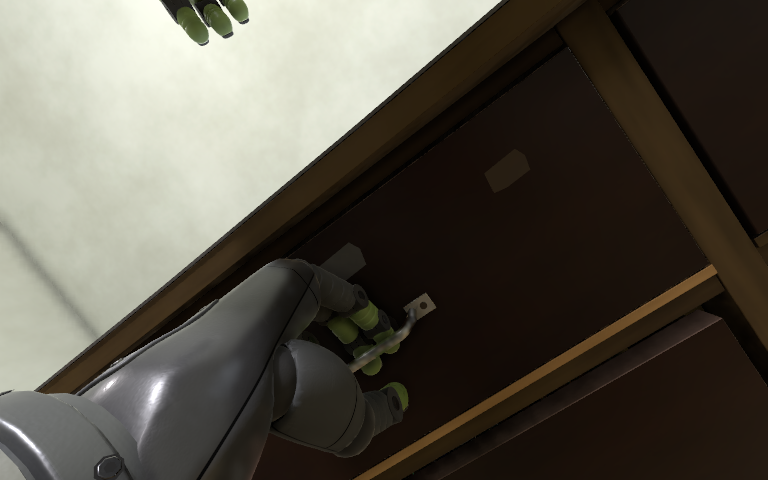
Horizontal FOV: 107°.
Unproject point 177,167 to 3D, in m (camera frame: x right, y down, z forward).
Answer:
(-0.543, -0.191, 0.748)

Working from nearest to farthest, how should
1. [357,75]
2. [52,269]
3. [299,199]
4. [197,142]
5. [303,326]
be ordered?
1. [303,326]
2. [299,199]
3. [357,75]
4. [197,142]
5. [52,269]

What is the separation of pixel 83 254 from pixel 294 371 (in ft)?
3.54

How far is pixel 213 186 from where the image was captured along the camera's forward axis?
0.75 meters

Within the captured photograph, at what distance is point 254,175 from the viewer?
2.415 ft

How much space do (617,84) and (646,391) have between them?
200mm

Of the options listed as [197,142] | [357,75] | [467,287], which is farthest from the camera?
[197,142]

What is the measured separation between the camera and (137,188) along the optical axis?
76.2 cm

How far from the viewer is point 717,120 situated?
168 millimetres

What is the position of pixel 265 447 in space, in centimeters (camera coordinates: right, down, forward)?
(-9.0, 15.8, 21.6)

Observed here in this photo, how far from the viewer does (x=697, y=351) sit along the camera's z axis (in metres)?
0.18

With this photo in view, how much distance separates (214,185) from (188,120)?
17.4cm

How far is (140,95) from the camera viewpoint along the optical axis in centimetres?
73.1

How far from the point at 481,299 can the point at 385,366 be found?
8.2cm

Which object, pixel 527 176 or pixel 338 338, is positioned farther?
pixel 338 338

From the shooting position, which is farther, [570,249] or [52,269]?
[52,269]

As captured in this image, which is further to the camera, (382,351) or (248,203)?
(248,203)

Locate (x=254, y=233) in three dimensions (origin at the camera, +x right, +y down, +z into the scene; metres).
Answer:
(-0.081, -0.004, 0.177)

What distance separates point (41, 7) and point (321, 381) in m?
1.23

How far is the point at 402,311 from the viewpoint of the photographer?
19.6 cm

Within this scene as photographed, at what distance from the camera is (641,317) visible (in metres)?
0.19

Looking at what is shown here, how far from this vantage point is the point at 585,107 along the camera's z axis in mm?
172

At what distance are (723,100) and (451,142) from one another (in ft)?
0.52
